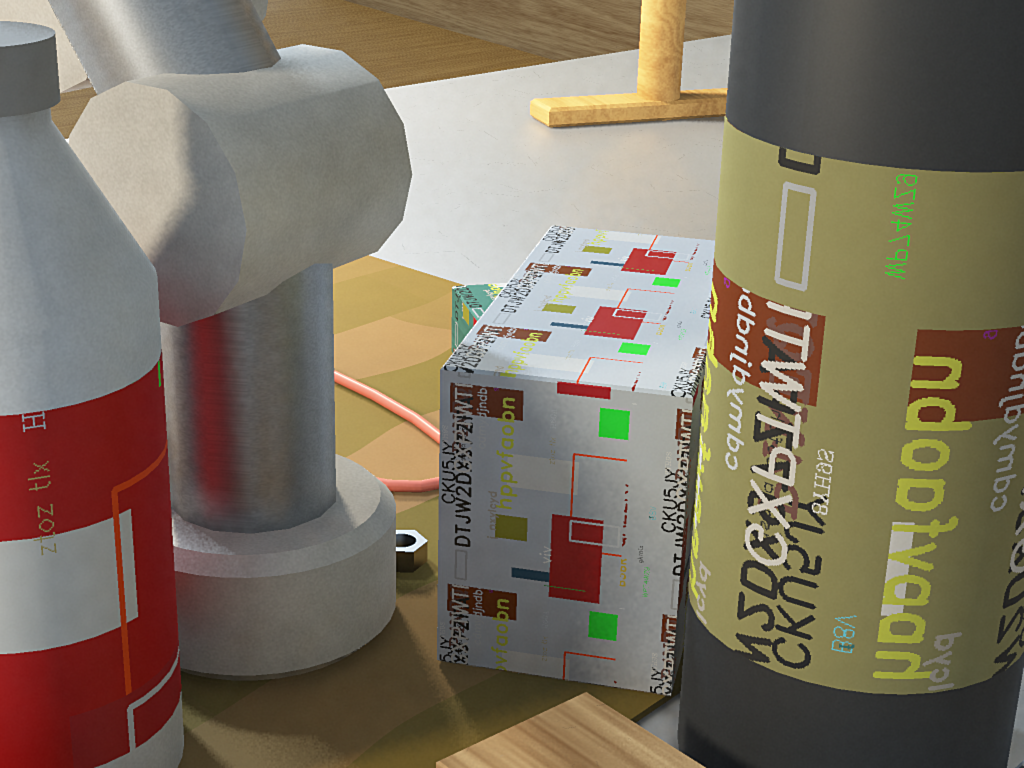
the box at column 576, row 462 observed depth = 381 millimetres
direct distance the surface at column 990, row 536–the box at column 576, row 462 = 100 millimetres
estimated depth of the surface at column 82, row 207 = 314 millimetres
